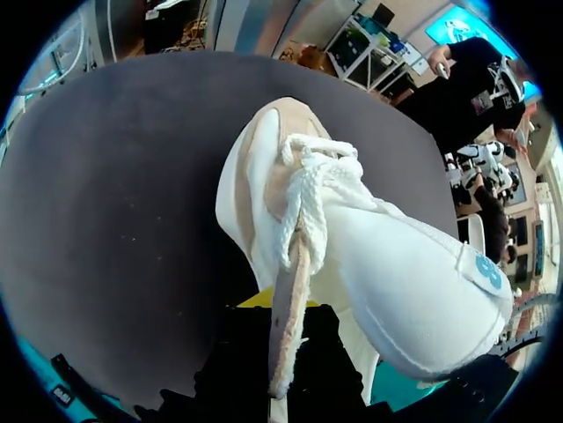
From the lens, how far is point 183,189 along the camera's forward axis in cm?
19.7

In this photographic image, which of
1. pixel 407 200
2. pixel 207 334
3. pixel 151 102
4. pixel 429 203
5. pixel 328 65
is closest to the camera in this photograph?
pixel 207 334

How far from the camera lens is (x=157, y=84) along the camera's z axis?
20.5 cm

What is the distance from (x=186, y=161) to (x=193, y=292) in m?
0.15

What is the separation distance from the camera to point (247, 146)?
115 millimetres

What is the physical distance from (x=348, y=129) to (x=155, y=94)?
1.164 ft

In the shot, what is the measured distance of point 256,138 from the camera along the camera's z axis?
0.11 metres

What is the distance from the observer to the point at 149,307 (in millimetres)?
155

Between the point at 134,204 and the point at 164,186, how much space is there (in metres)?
0.04

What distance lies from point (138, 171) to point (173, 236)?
9.8cm

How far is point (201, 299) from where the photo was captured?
0.589ft

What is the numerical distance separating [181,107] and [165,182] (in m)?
0.12

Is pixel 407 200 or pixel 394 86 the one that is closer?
pixel 407 200

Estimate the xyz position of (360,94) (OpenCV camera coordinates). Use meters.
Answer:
(0.210, -0.315, 0.377)

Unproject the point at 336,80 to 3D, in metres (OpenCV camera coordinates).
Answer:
(0.140, -0.333, 0.355)

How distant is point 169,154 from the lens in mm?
198

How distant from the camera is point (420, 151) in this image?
17.32 inches

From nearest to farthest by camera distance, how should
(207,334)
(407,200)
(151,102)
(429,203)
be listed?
(207,334), (151,102), (407,200), (429,203)

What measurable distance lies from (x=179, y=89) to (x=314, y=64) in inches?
71.36

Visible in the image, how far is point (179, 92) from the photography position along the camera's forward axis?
216 millimetres

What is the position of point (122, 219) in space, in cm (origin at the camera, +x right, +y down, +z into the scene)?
(-18.6, 0.5, 16.3)

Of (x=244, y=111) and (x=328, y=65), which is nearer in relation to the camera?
(x=244, y=111)

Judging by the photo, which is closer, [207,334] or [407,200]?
[207,334]
